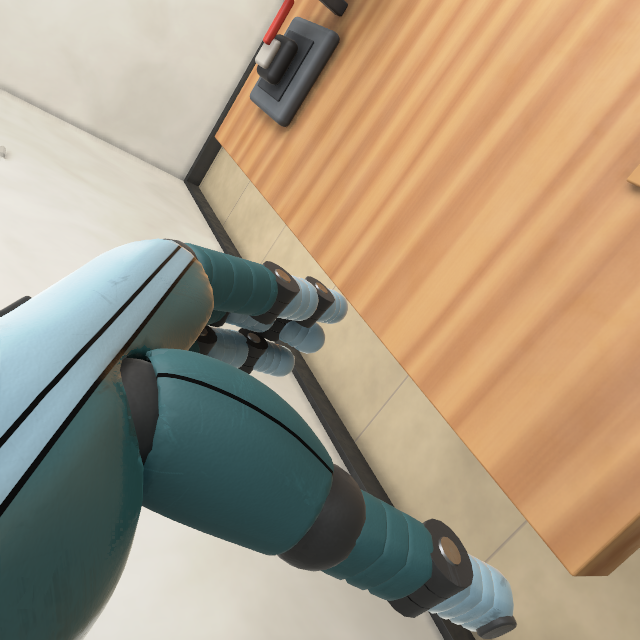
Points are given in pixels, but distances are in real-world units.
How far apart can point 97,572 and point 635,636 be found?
1.22m

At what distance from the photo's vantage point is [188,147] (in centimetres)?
298.3

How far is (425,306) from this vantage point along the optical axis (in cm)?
44.4

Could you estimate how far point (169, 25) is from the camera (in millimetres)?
2617

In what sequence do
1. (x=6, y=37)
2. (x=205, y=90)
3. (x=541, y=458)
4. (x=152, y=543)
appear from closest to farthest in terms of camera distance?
(x=541, y=458), (x=152, y=543), (x=6, y=37), (x=205, y=90)

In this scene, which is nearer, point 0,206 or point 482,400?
point 482,400

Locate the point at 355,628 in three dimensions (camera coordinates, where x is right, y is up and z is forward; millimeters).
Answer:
(68, -589, 1030)

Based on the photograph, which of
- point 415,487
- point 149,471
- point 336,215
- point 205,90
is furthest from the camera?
point 205,90

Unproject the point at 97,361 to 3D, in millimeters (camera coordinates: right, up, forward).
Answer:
(-31, -6, 74)

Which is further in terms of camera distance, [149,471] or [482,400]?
[482,400]

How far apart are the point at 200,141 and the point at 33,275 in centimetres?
183.7

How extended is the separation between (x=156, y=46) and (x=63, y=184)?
3.528 feet

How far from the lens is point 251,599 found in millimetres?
942

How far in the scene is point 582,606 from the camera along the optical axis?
1051 mm

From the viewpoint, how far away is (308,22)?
0.71 metres

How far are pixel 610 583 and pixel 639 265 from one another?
37.47 inches

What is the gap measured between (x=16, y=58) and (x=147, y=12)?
2.070 feet

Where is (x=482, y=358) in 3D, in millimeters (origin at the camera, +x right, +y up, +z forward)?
(117, -28, 389)

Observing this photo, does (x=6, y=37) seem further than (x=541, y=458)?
Yes

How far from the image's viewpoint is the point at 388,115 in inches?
21.88

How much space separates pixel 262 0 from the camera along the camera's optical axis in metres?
2.72

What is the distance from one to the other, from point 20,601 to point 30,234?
1708mm

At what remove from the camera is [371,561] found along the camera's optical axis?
0.315 feet
